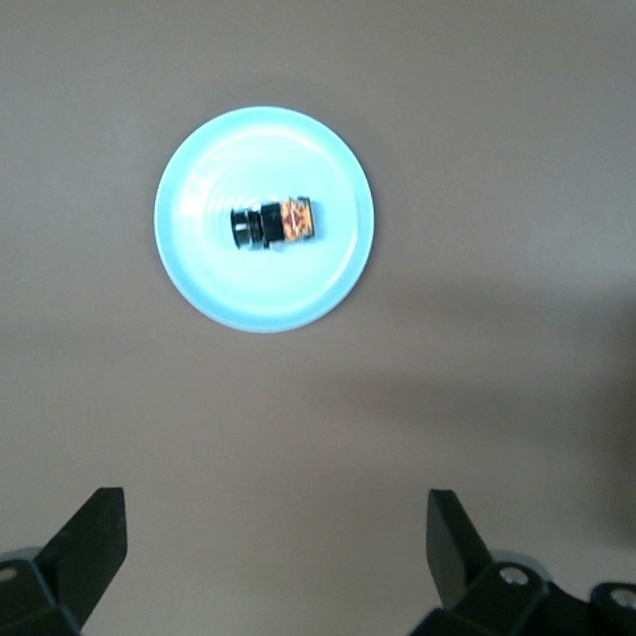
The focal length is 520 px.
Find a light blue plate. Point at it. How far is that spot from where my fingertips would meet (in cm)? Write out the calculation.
Where the fingertips would meet: pixel (276, 517), depth ≈ 16.4 cm
Light blue plate: pixel (249, 158), depth ≈ 43.3 cm
Ahead = object depth - fingertip depth = 43.3 - 16.4 = 26.9 cm
Right of the fingertips ≈ -4.0 cm
Down from the fingertips ≈ -20.2 cm
Straight-line distance = √(ahead² + right² + down²) = √(26.9² + (-4.0)² + (-20.2)²) = 33.9 cm
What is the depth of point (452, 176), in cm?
43.5
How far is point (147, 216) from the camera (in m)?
0.452
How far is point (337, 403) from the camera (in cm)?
46.9
